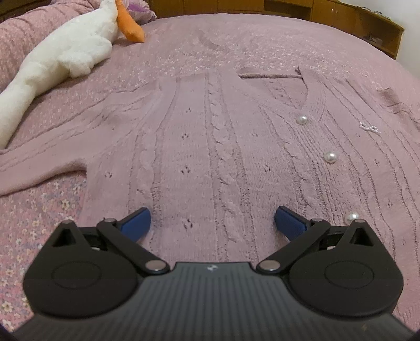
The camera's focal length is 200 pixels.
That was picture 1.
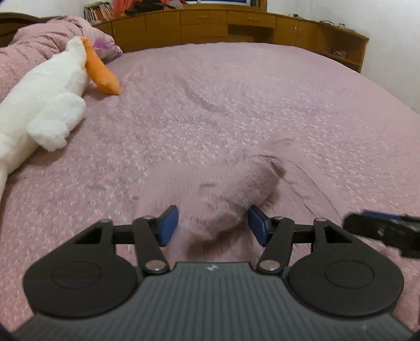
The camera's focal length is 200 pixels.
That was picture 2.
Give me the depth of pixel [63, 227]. 0.200 meters
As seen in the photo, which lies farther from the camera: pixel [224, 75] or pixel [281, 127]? pixel [224, 75]
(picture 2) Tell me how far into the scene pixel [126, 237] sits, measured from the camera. 0.084 meters
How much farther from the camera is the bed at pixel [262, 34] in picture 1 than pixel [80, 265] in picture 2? 0.505 meters
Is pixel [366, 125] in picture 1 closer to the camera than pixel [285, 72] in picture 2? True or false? true
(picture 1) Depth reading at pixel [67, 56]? 0.338 meters
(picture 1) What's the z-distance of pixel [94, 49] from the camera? 0.396 meters
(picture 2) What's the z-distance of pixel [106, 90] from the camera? 0.519 meters
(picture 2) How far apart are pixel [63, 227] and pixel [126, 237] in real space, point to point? 0.212 meters
